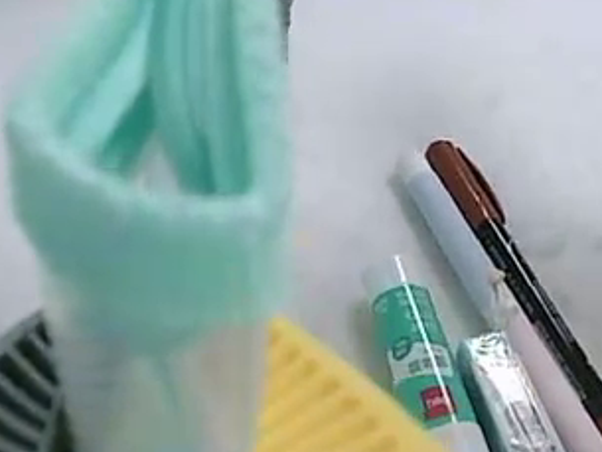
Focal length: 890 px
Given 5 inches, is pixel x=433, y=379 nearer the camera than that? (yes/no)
No.
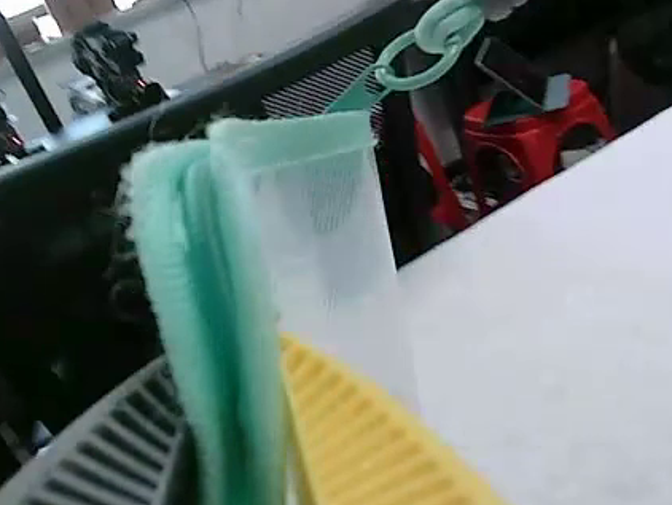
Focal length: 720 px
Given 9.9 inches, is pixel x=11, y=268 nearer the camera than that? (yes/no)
No.
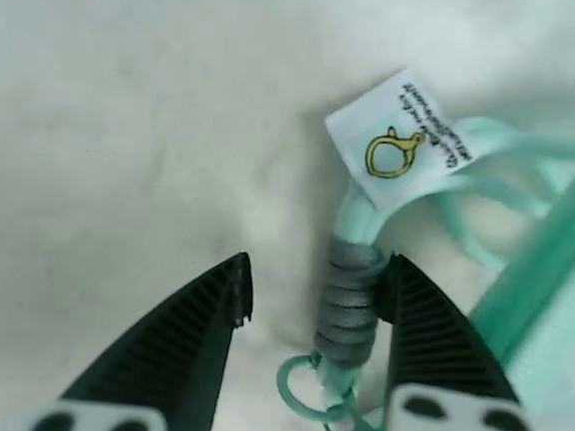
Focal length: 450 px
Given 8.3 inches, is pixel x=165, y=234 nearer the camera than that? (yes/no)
Yes.
